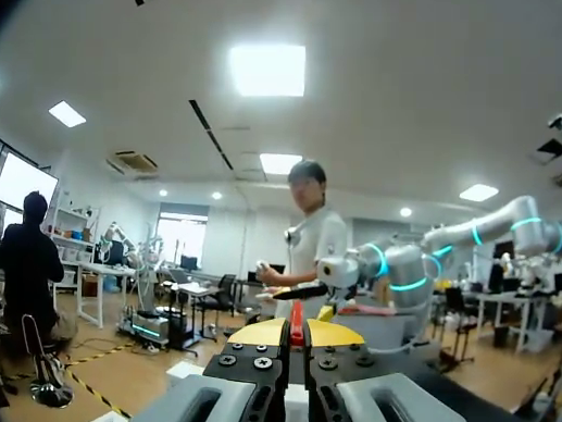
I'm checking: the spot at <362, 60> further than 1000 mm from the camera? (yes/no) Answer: yes
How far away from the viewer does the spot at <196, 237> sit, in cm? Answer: roughly 525.4 cm
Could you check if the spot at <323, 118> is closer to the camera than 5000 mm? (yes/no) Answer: yes
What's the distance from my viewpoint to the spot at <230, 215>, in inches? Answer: roughly 209.3 in
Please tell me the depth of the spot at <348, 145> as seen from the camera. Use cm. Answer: roughly 269.6 cm
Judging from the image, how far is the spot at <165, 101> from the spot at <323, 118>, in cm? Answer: roughly 171.6 cm
